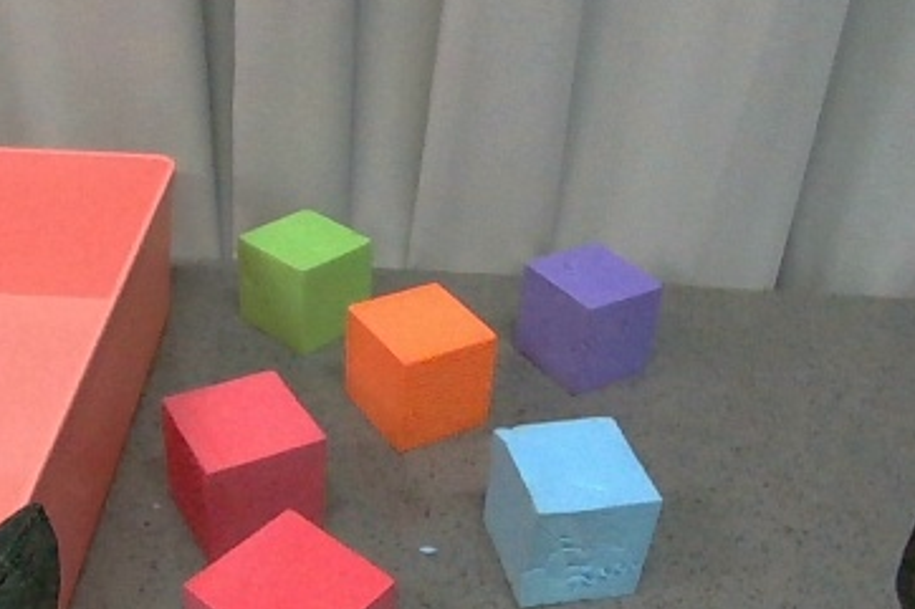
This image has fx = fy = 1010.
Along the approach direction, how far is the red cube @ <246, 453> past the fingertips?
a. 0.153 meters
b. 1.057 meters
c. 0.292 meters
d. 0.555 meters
c

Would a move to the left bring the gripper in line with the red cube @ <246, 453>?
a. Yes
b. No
a

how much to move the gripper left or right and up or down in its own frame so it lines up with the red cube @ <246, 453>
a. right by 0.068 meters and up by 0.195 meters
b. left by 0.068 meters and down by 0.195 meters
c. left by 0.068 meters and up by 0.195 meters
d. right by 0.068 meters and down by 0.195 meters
b

